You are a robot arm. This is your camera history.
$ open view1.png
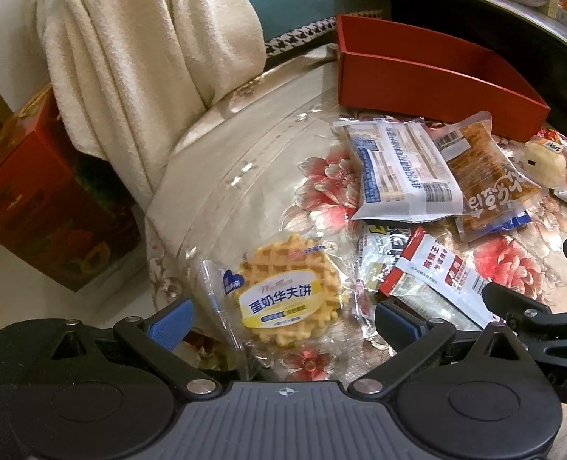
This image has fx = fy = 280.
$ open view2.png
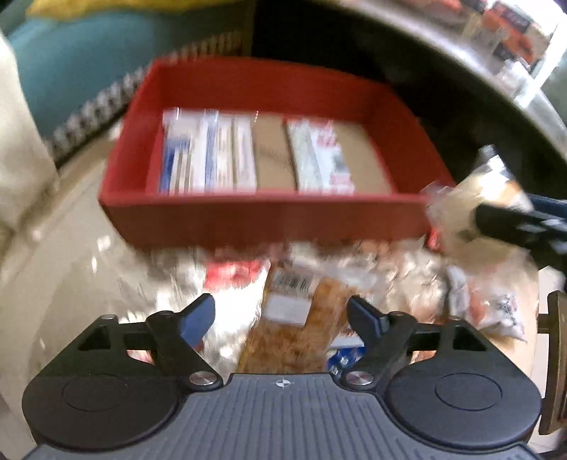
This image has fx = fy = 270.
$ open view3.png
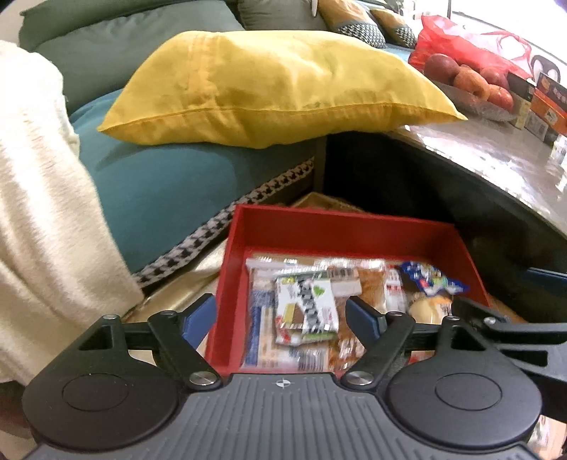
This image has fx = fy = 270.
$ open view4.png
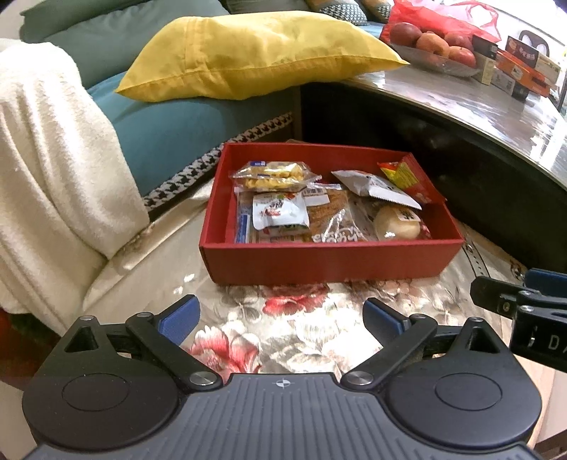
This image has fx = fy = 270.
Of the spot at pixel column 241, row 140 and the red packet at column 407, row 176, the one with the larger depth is the spot at pixel column 241, row 140.
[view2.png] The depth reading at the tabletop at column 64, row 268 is 172 millimeters.
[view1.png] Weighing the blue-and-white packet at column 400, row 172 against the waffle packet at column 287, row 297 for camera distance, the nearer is the waffle packet.
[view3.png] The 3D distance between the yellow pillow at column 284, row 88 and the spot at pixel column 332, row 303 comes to 218 millimeters.
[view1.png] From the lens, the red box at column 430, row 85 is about 248 millimeters away.
